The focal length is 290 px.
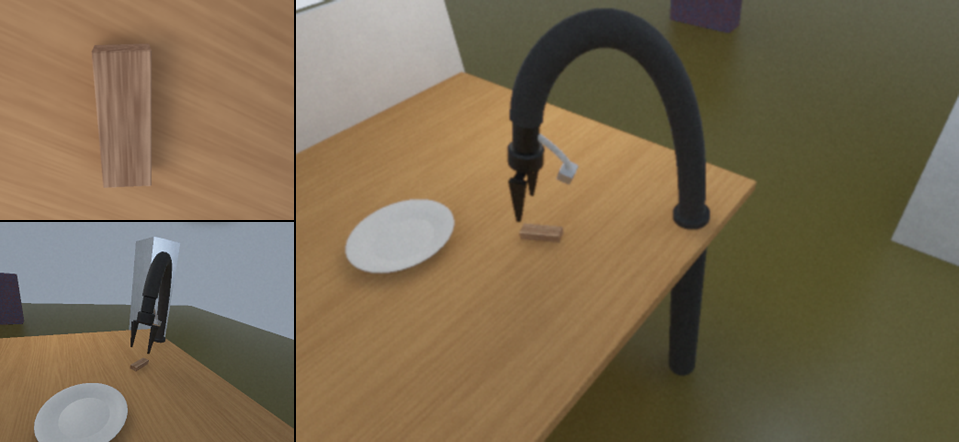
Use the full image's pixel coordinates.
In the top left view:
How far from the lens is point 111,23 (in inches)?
6.97

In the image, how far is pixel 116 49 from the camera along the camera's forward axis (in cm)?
16.9

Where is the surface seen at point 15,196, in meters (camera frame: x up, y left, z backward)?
(-0.068, 0.104, -0.223)

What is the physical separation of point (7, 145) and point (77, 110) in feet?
0.193

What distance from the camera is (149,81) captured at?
172mm

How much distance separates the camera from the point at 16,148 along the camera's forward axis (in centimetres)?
20.6

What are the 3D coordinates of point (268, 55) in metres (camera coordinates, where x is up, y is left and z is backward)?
(0.036, -0.079, -0.193)

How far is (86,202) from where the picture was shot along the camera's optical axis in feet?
0.756

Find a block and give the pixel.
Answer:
(124, 112)

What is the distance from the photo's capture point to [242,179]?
0.232 meters

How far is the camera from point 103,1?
172 mm

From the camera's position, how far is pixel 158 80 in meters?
0.194
